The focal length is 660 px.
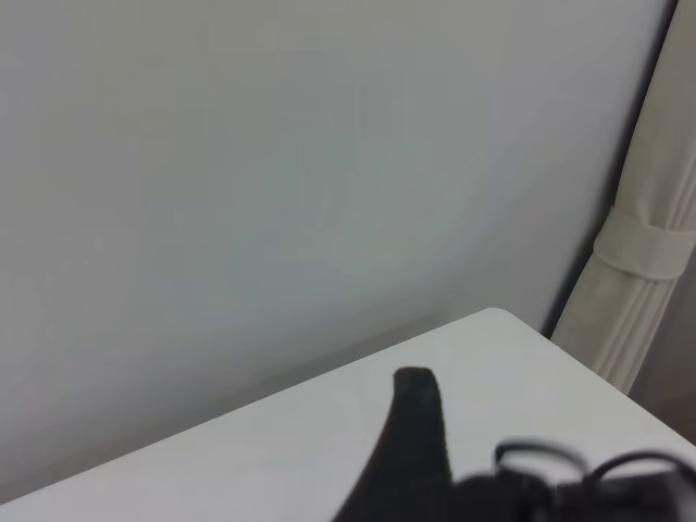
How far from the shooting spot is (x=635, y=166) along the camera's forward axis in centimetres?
120.2

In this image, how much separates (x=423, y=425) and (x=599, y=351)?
4.435 feet

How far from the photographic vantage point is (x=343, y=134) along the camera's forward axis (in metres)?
0.743

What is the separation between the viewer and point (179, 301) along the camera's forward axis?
2.355ft

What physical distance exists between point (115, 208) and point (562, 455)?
55.9 centimetres

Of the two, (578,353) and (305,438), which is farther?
(578,353)

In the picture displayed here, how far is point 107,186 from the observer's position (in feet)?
1.947

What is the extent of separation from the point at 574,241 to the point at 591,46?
427 millimetres

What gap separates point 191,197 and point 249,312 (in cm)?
18.9

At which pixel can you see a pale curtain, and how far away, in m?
(642, 272), 1.268 m

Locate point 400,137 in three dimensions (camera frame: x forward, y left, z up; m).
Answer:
(0.808, -0.055, 0.160)

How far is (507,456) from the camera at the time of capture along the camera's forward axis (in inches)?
29.80

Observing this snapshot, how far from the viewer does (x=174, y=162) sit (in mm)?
624

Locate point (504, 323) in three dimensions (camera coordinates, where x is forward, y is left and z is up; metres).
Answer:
(0.988, -0.220, -0.081)

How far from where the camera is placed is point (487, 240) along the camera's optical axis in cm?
107.2

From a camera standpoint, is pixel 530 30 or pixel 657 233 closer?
pixel 530 30

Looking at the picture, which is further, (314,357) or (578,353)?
(578,353)

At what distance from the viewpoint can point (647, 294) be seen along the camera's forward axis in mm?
1291
